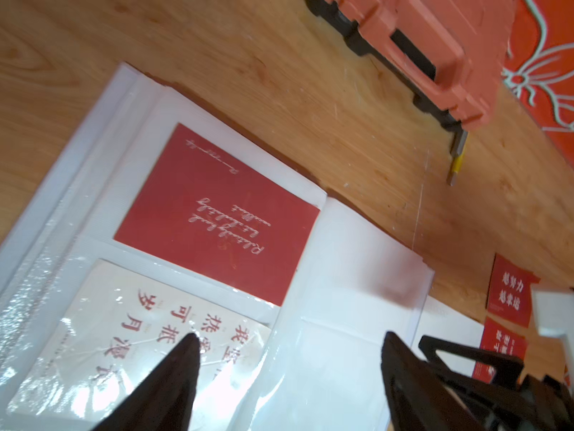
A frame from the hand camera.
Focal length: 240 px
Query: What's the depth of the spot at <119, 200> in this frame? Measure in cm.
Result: 18.6 cm
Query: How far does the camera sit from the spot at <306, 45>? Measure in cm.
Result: 25.5 cm
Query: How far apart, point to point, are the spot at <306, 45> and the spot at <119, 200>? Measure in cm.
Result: 23.1 cm
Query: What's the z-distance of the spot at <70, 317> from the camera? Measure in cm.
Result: 17.2 cm
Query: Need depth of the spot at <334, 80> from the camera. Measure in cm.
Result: 27.1 cm
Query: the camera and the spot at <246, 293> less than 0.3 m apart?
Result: yes
